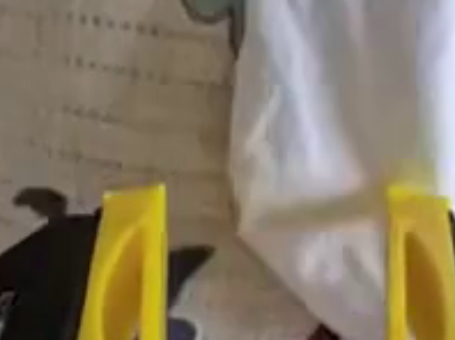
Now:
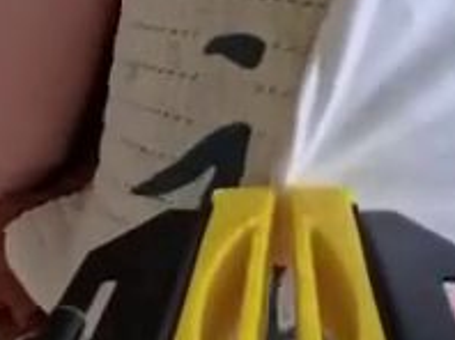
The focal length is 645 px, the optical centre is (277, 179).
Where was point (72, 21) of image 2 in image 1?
out of view
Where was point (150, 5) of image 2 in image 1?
out of view
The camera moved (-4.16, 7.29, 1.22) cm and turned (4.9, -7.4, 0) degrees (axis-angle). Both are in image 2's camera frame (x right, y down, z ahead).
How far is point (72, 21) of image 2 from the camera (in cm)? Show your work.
Match in image 1: out of view, so can't triangulate
Depth ≈ 31.8 cm
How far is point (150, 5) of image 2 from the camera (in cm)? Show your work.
Match in image 1: out of view, so can't triangulate
Depth ≈ 24.3 cm
